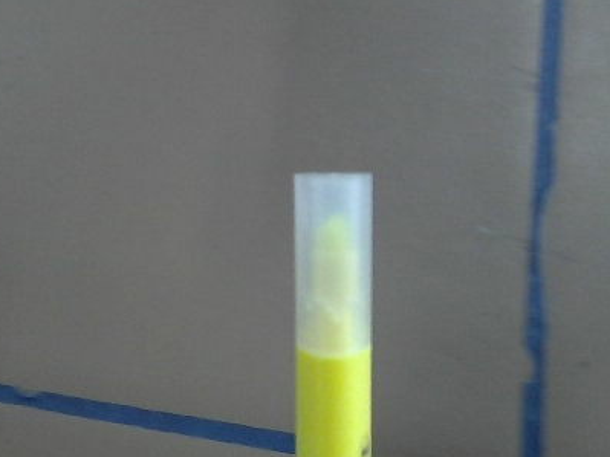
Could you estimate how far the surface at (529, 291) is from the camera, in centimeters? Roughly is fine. 35 centimeters
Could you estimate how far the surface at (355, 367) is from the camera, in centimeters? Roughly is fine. 13 centimeters
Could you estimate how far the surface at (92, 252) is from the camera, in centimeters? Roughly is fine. 40 centimeters
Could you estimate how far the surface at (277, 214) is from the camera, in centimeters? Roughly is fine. 39 centimeters
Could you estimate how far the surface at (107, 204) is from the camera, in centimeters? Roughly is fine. 41 centimeters
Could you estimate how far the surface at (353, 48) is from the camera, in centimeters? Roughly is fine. 40 centimeters
